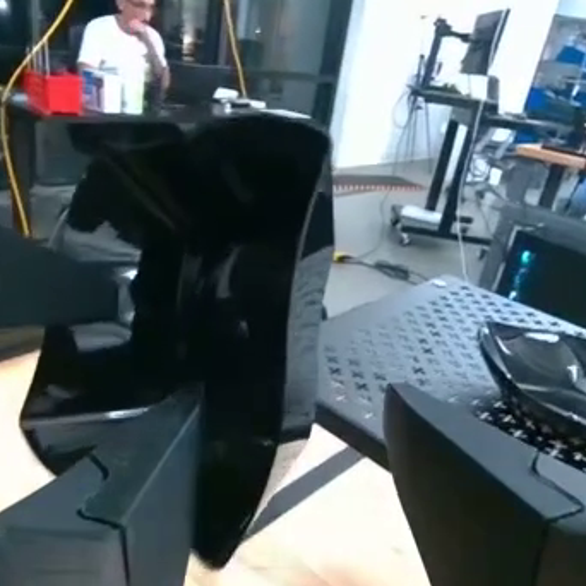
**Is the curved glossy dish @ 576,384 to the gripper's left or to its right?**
Right, I think.

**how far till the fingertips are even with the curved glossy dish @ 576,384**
About 12.4 centimetres.

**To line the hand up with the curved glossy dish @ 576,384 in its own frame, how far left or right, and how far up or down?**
Go 13.2 centimetres right and 6.0 centimetres down.

